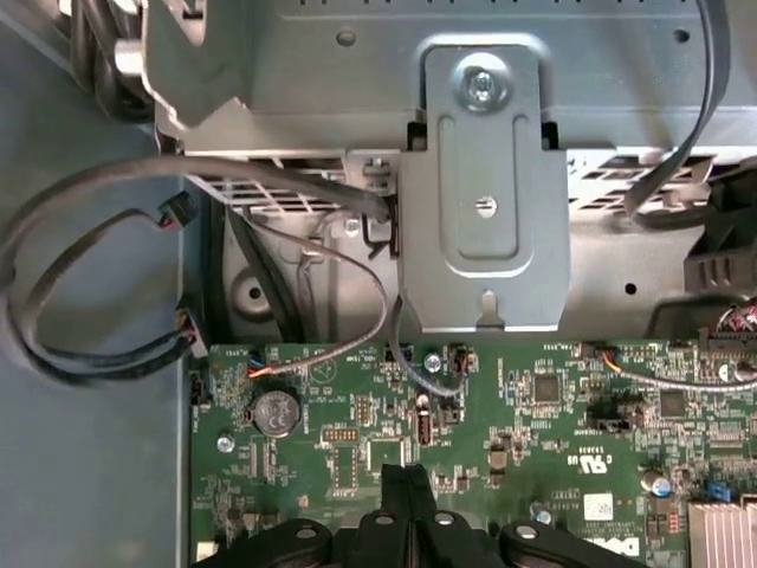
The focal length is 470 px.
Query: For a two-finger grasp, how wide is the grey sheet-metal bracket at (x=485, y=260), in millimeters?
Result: Probably around 48 millimeters.
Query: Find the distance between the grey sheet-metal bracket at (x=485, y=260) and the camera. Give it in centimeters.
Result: The depth is 13.3 centimeters.
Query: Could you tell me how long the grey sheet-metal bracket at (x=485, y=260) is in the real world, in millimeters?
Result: Roughly 82 millimeters at its longest.
